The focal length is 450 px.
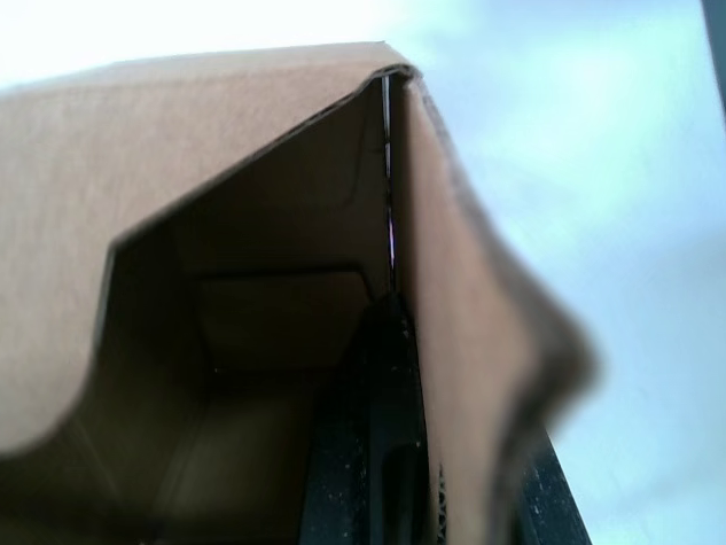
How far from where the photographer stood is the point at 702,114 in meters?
0.27

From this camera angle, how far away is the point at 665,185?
261mm

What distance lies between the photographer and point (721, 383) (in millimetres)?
234

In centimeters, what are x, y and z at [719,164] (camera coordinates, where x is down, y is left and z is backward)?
(-6.4, -21.1, -26.1)

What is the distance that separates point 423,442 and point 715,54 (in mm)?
332

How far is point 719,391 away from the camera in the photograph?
23.3 cm

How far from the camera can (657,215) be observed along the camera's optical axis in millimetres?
257

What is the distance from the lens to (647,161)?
10.41 inches

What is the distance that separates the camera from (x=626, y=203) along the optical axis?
10.20 inches

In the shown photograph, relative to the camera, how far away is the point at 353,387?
0.07 metres

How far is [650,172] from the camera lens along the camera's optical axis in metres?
0.26

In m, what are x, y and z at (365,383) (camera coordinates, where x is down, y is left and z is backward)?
(0.016, 0.000, -0.065)

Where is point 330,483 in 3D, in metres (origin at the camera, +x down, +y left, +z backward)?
(0.026, 0.004, -0.055)
